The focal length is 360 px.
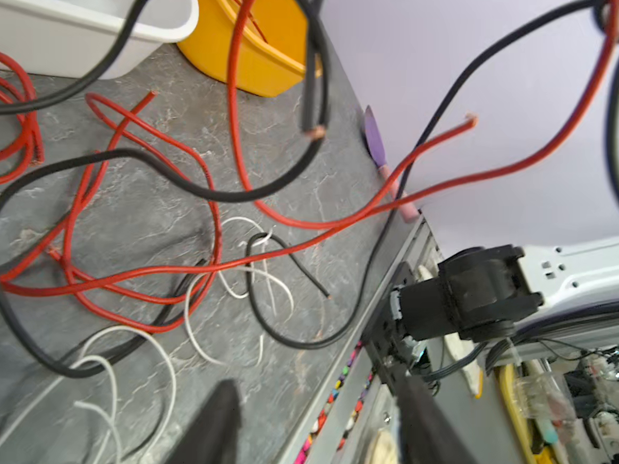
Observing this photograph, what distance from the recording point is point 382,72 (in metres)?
0.677

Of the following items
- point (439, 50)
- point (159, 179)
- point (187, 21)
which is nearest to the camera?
point (187, 21)

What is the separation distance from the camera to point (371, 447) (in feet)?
1.037

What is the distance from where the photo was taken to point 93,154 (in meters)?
0.199

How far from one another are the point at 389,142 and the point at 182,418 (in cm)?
61.8

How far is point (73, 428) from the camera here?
0.531 ft

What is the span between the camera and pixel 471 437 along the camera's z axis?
521 millimetres

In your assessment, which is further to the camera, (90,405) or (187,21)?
(187,21)

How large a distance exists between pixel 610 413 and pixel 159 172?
53.89 inches

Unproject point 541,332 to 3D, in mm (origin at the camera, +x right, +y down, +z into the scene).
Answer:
(432, 171, 683)

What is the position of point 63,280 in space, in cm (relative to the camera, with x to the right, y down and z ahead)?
(-11.7, 2.1, 17.4)

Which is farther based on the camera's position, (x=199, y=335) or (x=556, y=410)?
(x=556, y=410)

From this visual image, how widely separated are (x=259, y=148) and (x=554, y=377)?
82.9 centimetres

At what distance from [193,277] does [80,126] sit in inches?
4.18

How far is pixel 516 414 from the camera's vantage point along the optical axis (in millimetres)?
699

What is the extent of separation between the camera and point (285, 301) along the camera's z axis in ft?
0.982

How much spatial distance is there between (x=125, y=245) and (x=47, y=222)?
0.039 metres

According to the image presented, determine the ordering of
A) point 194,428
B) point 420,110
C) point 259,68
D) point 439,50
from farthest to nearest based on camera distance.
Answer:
point 420,110, point 439,50, point 259,68, point 194,428

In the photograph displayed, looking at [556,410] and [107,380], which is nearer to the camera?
[107,380]

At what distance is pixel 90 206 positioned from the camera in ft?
0.636

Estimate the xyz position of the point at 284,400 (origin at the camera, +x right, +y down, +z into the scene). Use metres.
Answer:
(-0.017, 0.110, 0.266)

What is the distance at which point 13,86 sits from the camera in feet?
0.568

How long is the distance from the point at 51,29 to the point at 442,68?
2.069ft
